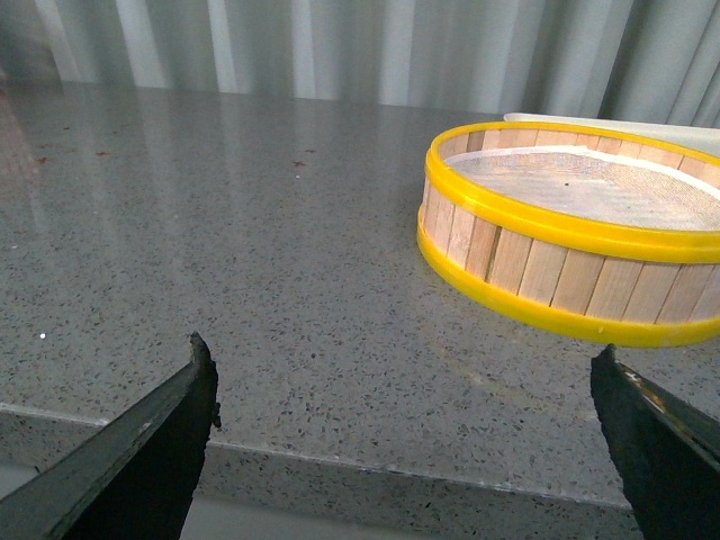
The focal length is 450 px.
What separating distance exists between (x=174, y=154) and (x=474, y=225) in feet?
1.216

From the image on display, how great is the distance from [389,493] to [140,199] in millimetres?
323

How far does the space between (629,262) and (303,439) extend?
175 mm

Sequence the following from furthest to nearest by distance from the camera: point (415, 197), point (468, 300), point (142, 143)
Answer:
1. point (142, 143)
2. point (415, 197)
3. point (468, 300)

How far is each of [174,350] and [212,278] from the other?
6.7 centimetres

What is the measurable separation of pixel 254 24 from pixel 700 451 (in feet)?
2.733

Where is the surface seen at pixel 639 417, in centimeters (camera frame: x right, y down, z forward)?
(5.3, 2.7, 8.4)

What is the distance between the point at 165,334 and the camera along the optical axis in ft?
0.770

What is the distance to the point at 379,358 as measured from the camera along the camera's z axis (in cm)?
22.6

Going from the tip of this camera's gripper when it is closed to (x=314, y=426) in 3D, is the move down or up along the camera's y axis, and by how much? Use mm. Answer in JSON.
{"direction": "down", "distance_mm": 42}

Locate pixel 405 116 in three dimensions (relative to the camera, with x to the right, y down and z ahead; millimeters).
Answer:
(73, -252, 706)

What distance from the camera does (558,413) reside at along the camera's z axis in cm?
20.1

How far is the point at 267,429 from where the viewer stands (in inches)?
7.40

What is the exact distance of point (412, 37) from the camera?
70.4 centimetres

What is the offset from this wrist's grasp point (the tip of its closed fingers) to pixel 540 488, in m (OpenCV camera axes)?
(0.060, 0.060, 0.068)

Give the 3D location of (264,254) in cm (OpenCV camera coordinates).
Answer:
(-6.5, -1.5, 30.9)

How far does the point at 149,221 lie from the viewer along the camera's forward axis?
348 millimetres

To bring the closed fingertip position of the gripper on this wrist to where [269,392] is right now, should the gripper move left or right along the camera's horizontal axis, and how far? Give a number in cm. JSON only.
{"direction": "left", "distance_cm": 5.0}

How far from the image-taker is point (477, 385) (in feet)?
0.702

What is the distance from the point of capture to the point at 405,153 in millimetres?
527

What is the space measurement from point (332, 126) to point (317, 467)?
0.536 meters

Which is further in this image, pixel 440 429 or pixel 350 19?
pixel 350 19

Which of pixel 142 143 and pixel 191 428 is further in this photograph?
pixel 142 143

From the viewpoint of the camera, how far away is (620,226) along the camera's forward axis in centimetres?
21.3

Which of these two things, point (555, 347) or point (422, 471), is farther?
point (555, 347)

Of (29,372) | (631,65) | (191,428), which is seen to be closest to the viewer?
(191,428)

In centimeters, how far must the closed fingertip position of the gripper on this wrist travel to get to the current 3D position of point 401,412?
10.4
